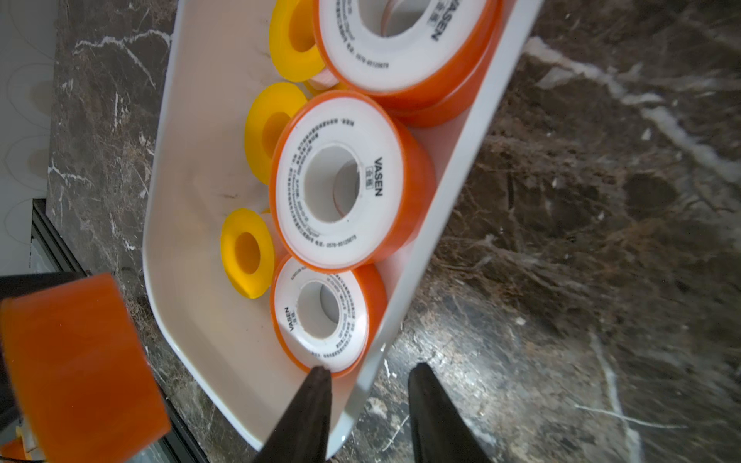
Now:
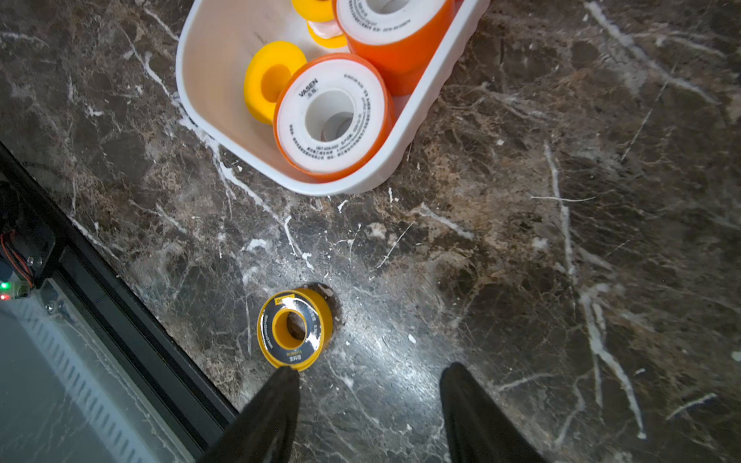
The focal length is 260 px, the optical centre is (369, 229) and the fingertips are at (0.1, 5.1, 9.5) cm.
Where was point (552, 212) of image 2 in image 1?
[612, 434]
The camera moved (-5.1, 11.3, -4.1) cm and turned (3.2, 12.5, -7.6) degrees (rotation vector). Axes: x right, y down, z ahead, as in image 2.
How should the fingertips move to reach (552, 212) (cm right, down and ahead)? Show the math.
In image 1: (612, 434)
Lens distortion: small
Without the rotation = (612, 434) rotated by (-3.2, -12.5, 7.6) degrees = (505, 450)
Disparity in y = 450 - 212 = 238 px
Pixels from centre = 450 - 229 = 221 px
Depth = (focal length * move down - pixels from centre * move ahead) / disparity = (260 * 11.3 - 221 * (-4.1)) / 238 = (2938 - (-906.1)) / 238 = 3844.1 / 238 = 16.2 cm
Right of the camera = (x - centre x) * depth / focal length = (552 - 369) * 16.2 / 260 = 11.4 cm
Down from the camera = (y - centre y) * depth / focal length = (212 - 229) * 16.2 / 260 = -1.1 cm
From the fingertips = (right, down, depth) - fingertips = (11.4, -1.1, 16.2) - (0.1, 5.1, 9.5) = (11.3, -6.2, 6.7) cm
Between the fingers? no
